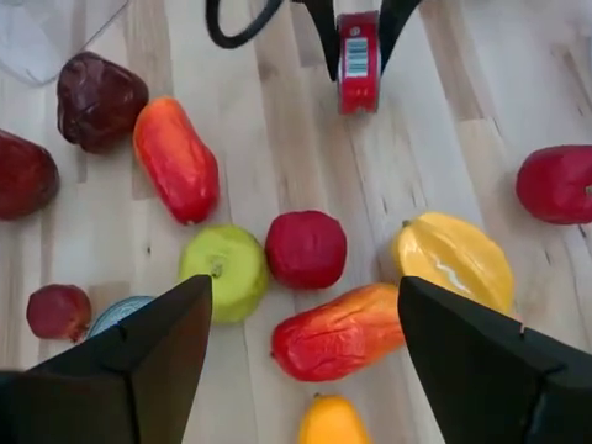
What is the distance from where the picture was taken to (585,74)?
0.41 meters

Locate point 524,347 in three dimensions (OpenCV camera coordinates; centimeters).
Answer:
(3.7, 2.1, 6.8)

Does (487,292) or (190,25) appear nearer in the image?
(487,292)

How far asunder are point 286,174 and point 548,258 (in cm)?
23.6

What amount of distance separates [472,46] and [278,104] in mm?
206

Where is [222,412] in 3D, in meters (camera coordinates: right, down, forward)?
(-0.059, 0.151, 0.313)

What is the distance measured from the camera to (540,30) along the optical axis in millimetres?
422

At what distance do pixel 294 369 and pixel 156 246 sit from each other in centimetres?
16.3

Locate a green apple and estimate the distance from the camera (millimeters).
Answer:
[222, 271], 285 millimeters

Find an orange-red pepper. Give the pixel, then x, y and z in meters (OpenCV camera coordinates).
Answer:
[339,329], at (0.030, 0.075, 0.283)

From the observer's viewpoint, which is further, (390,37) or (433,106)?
(433,106)

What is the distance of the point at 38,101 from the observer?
390 millimetres

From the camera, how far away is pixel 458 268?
0.980 feet

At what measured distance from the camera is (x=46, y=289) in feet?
0.99

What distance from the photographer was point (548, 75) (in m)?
0.41

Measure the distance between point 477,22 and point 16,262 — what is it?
507 mm

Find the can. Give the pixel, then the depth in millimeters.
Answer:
(358, 61), 313 millimeters

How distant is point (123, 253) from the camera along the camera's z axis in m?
0.35

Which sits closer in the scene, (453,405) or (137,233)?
(453,405)

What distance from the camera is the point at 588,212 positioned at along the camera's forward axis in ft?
1.05
